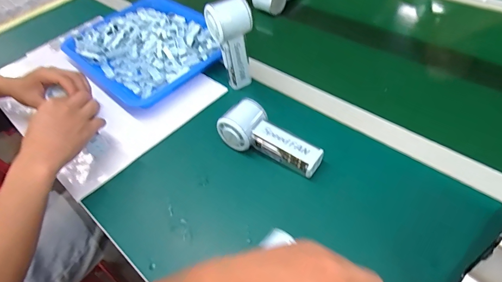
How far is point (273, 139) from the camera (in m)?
0.446
